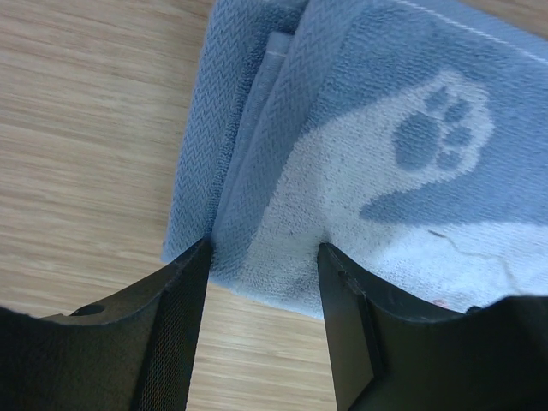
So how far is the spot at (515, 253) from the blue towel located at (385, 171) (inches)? 3.1
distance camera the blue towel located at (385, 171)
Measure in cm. 13.4
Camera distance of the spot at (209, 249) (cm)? 14.3
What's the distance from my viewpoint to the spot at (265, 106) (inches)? 4.8
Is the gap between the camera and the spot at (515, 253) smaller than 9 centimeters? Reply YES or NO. NO
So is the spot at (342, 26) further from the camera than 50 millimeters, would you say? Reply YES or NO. YES
